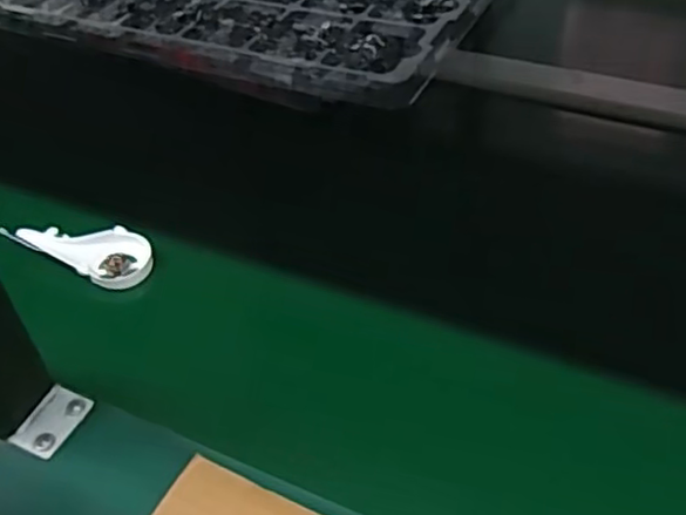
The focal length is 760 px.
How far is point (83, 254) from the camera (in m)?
0.53
